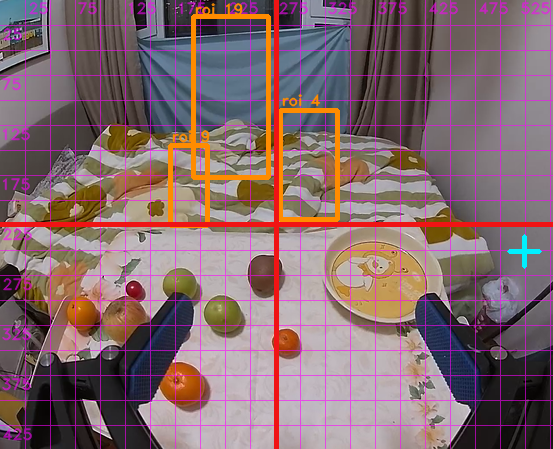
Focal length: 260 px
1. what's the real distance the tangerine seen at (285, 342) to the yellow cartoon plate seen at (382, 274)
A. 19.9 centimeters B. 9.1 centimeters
A
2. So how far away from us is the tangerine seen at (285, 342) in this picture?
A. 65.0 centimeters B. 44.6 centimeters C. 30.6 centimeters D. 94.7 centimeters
C
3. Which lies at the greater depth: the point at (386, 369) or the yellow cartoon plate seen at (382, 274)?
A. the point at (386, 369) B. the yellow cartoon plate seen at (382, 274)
B
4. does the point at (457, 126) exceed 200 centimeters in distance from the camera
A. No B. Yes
A
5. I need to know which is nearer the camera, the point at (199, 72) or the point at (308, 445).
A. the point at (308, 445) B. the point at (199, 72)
A
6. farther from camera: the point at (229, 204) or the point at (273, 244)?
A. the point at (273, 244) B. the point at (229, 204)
B
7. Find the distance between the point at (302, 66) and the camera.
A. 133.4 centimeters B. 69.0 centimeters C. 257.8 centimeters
A
